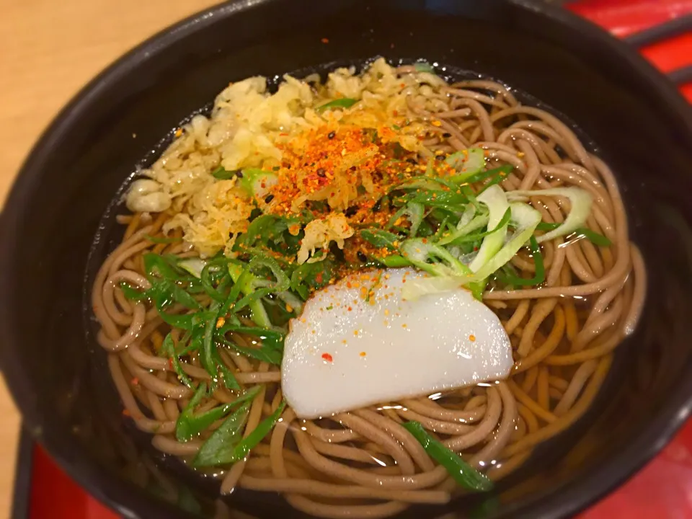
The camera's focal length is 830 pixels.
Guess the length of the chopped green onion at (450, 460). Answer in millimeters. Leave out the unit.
26
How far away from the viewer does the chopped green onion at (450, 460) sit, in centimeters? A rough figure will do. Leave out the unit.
20
